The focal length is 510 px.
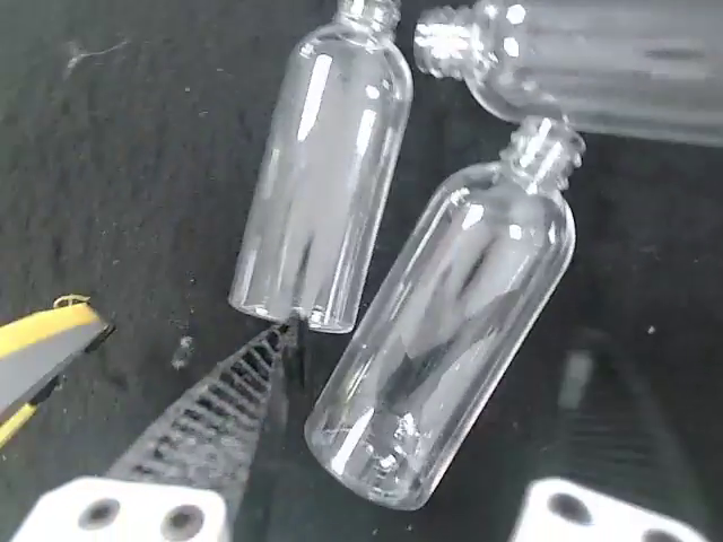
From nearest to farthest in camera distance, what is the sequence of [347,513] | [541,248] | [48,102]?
[541,248] < [347,513] < [48,102]

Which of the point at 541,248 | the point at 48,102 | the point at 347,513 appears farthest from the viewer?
the point at 48,102

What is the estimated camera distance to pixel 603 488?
5.61 inches

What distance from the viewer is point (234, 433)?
0.312ft

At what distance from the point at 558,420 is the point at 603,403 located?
0.043ft

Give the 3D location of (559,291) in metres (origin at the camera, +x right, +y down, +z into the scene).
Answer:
(0.061, 0.008, 0.152)

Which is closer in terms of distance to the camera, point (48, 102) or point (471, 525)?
point (471, 525)

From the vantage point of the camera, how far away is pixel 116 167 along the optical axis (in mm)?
229

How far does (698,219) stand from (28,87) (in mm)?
302

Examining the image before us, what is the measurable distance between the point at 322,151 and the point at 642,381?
109 millimetres

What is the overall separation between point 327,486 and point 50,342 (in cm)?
9.9

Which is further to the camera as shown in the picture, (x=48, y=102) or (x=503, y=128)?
(x=48, y=102)

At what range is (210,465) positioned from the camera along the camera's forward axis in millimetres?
87

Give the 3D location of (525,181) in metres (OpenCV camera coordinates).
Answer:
(0.044, -0.021, 0.132)

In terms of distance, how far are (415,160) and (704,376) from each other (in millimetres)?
103

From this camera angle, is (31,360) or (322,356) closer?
(31,360)

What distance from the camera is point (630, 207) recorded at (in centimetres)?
14.6

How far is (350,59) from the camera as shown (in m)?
0.149

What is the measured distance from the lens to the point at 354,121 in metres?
0.148

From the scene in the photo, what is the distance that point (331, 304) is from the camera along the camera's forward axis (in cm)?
14.8

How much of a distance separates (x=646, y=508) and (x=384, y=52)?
0.486ft

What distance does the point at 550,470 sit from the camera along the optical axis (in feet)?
0.487

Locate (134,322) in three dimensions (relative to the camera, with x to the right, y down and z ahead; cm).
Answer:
(-9.2, 2.4, 21.6)
